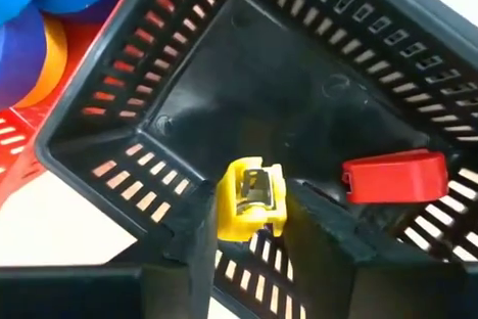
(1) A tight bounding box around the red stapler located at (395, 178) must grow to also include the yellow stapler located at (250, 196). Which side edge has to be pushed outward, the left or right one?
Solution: Left
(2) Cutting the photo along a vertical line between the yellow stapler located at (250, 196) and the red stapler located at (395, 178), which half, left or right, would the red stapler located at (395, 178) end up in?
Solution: Right
